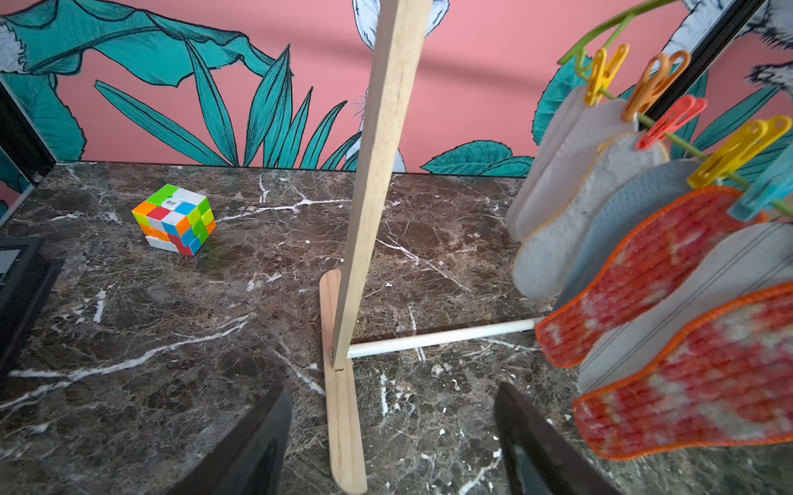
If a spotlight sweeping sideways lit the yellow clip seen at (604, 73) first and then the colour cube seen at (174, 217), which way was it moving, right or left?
Left.

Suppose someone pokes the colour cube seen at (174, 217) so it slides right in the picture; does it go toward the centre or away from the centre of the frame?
Toward the centre.

